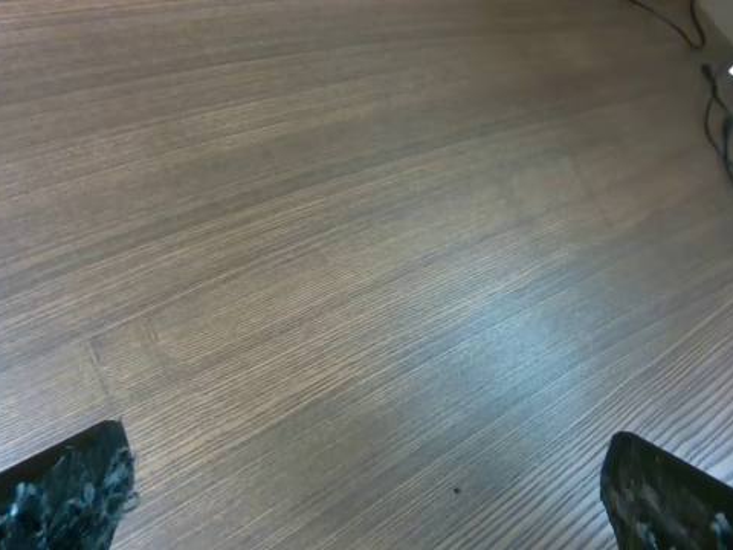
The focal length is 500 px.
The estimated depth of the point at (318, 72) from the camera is 462 millimeters.
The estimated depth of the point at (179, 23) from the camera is 432 millimeters.
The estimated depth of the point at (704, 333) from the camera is 497 millimeters.
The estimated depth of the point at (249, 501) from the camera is 308 millimeters.
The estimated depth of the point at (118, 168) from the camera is 364 millimeters.
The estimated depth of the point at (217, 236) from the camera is 368 millimeters.
